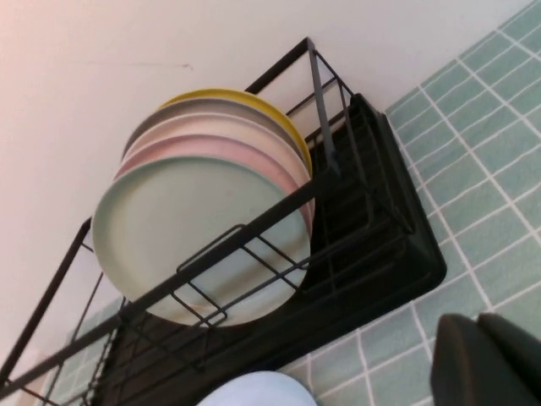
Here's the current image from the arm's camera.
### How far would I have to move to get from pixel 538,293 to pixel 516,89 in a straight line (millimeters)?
Around 179 millimeters, point to point.

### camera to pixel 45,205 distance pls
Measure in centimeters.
Depth: 58.2 centimeters.

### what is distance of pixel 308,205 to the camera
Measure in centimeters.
Looks like 37.8 centimeters.

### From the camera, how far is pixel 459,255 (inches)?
12.7 inches, roughly.

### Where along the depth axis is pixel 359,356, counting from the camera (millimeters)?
Looks like 325 millimeters.

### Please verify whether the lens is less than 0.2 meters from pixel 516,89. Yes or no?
No.

